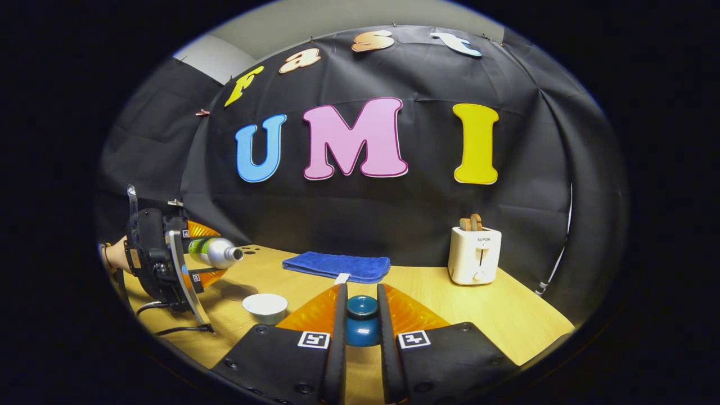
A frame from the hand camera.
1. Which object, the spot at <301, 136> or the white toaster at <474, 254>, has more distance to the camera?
the spot at <301, 136>
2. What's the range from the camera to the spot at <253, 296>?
~24.7 centimetres
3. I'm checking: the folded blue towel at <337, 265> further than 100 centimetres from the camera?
no
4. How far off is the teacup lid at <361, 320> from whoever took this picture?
~8.9 centimetres
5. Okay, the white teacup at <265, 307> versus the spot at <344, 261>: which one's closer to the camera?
the white teacup at <265, 307>
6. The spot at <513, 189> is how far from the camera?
~45.0 centimetres
